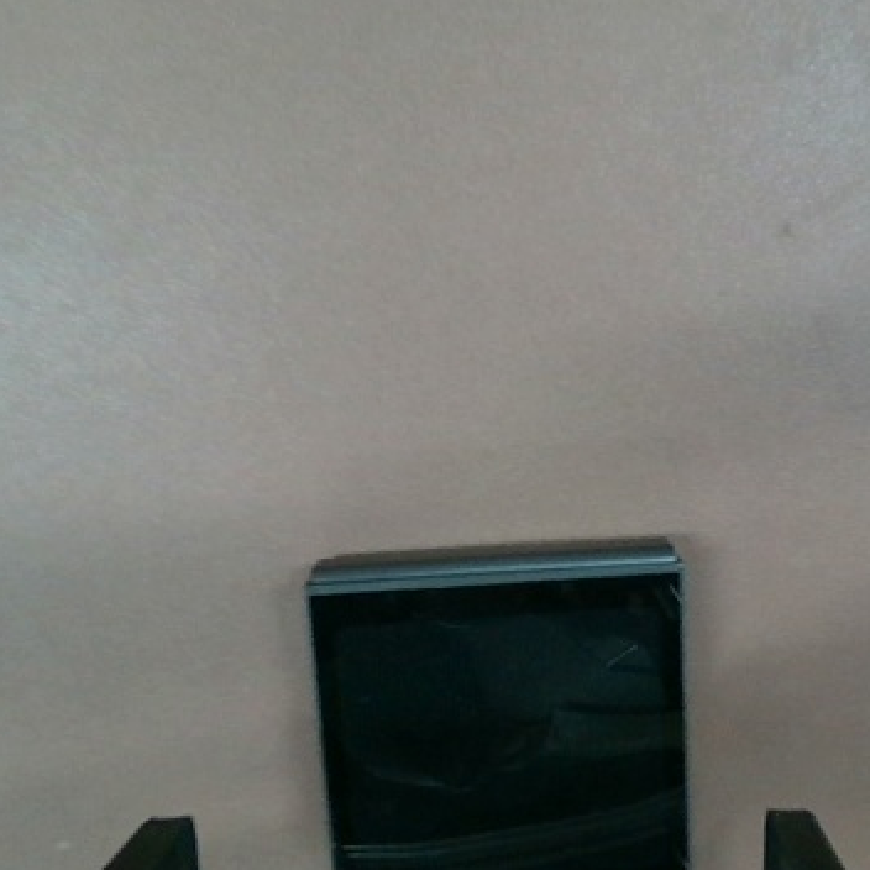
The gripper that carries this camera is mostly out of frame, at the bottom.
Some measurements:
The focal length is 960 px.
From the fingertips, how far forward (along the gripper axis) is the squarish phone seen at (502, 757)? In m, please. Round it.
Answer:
0.02
